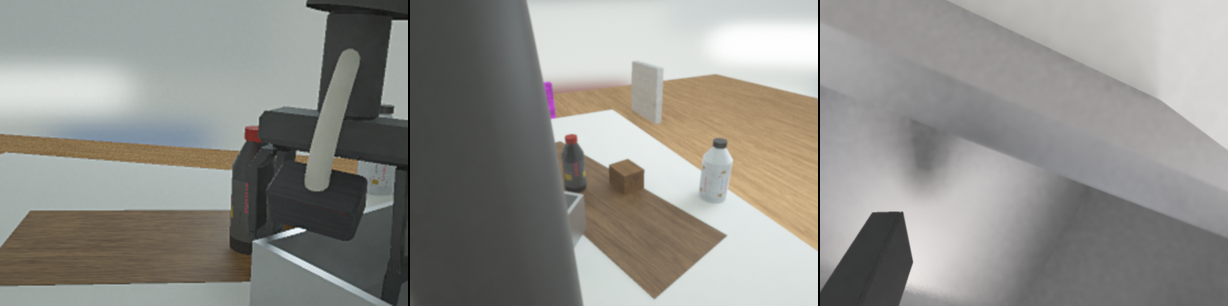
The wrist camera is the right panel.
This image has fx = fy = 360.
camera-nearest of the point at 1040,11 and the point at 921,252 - the point at 1040,11
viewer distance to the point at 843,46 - 4.3 cm
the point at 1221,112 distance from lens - 14.2 cm
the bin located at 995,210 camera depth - 15.0 cm
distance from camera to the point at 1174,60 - 13.2 cm
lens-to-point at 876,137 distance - 13.4 cm
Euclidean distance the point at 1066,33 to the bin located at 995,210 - 7.4 cm
